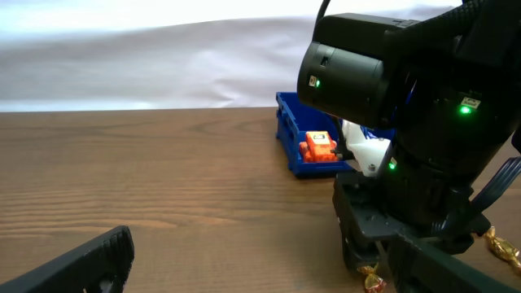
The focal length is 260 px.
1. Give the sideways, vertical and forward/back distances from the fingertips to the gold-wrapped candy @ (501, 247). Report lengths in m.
0.263 right, 0.154 down and 0.155 forward
